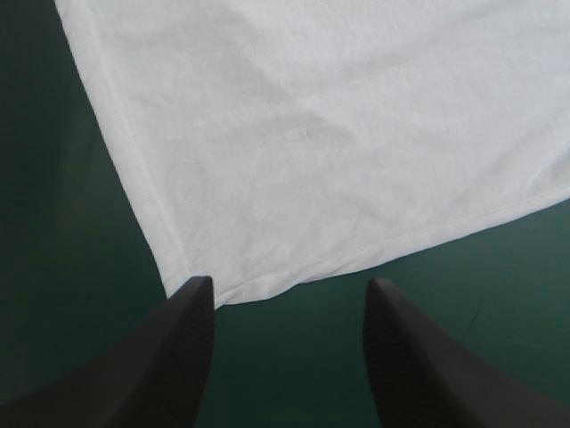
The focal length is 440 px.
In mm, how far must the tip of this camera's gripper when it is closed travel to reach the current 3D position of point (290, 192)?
144

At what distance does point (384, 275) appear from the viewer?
26.5cm

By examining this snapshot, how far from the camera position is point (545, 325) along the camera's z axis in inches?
9.98

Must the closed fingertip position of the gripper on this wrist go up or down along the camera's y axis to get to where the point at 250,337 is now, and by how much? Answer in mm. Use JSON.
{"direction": "down", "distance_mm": 59}

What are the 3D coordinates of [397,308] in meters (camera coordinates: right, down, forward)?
(0.026, 0.026, 0.099)

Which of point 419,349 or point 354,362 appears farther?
point 354,362

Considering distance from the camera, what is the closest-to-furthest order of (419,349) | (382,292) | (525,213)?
(419,349), (382,292), (525,213)

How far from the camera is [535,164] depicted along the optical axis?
9.82 inches

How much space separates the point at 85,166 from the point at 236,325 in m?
0.142

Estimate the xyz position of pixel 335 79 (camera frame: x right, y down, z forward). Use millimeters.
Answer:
(30, -66, 256)

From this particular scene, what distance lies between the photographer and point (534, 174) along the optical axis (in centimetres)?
25.0

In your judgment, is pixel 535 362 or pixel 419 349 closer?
pixel 419 349

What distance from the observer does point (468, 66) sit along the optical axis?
251 millimetres

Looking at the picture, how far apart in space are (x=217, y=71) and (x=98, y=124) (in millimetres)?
86

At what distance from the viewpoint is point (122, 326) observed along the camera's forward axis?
29.2 centimetres

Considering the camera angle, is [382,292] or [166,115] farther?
[166,115]

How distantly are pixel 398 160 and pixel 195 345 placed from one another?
18.8cm

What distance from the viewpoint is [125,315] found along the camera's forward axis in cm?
29.2

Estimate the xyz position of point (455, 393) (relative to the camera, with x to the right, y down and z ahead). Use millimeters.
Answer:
(27, 31, 69)

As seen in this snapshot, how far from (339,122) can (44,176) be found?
19.5 centimetres

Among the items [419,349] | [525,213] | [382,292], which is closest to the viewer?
[419,349]

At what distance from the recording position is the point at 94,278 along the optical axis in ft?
0.957

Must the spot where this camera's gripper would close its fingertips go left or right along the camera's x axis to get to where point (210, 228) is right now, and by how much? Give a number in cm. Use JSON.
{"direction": "left", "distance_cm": 4.7}

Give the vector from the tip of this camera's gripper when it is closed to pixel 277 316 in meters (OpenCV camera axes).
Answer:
(-0.005, 0.045, 0.154)

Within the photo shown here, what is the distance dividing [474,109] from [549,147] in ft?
0.152

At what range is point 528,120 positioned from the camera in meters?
0.248

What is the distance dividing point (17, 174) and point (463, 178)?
0.928 ft
